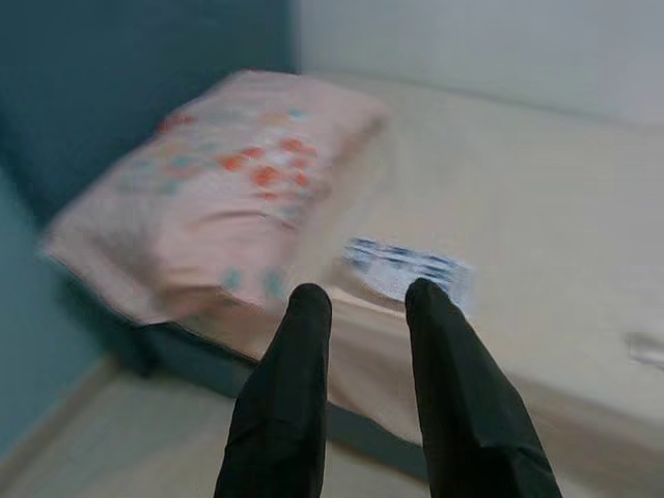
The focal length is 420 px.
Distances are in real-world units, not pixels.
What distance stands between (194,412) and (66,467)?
25.2 centimetres

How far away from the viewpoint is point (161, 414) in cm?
90.1

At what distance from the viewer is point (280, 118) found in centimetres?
76.7

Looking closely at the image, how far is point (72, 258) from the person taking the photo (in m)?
0.65

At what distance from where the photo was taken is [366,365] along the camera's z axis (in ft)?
1.94

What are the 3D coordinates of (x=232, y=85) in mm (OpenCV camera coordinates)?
(-224, -350, 917)

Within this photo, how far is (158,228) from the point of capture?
571 millimetres

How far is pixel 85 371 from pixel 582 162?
113.0 centimetres

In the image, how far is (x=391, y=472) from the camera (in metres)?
0.83

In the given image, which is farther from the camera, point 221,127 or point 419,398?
point 221,127

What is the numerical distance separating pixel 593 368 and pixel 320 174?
0.49 m

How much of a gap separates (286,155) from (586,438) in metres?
0.57

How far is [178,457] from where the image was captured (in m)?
0.84

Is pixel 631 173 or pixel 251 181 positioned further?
pixel 631 173

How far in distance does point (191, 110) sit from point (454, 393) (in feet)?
2.83

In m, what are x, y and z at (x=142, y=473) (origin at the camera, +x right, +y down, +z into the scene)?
(-0.379, 0.442, 0.824)

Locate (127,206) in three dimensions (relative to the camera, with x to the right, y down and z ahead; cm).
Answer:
(-30.4, -5.8, 61.4)

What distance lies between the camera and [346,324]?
59.1 cm

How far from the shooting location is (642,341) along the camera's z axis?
1.810 feet

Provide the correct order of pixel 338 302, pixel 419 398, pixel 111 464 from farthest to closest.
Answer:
pixel 111 464 → pixel 338 302 → pixel 419 398

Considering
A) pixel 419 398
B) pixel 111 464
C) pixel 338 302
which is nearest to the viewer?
pixel 419 398

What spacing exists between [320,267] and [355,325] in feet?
0.41

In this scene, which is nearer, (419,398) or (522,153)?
(419,398)
